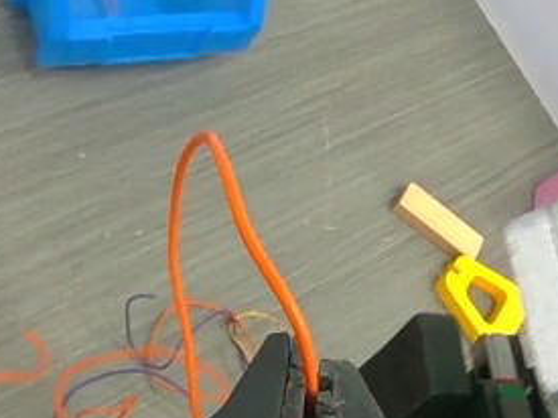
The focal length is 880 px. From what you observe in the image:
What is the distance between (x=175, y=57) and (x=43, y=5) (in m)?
0.10

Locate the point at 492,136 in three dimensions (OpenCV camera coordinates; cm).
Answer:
(18.6, -6.2, 76.0)

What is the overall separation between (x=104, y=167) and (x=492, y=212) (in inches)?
12.70

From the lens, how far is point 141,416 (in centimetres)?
53.0

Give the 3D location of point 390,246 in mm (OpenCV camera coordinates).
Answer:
(85, 29, 663)

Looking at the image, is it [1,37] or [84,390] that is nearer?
[84,390]

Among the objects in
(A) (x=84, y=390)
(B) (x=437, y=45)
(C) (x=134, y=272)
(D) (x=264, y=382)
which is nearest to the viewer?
(D) (x=264, y=382)

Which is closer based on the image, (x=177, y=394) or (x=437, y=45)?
(x=177, y=394)

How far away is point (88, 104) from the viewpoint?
1.988ft

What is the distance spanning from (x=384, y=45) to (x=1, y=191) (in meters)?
0.35

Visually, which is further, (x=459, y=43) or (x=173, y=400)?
(x=459, y=43)

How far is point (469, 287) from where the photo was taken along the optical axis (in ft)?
2.21

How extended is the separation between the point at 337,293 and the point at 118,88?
0.21 metres

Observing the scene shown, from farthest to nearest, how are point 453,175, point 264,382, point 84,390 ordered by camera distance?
point 453,175
point 84,390
point 264,382

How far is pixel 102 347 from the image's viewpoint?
540 mm

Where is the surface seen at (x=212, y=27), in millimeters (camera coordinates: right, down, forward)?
(-44, -122, 607)

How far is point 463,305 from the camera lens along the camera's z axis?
25.60 inches

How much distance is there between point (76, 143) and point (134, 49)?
0.07 meters

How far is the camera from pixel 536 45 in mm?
824

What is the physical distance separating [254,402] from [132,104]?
0.53 metres

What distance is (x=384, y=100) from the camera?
722mm

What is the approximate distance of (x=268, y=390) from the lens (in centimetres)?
11.5

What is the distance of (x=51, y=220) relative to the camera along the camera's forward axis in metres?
0.56
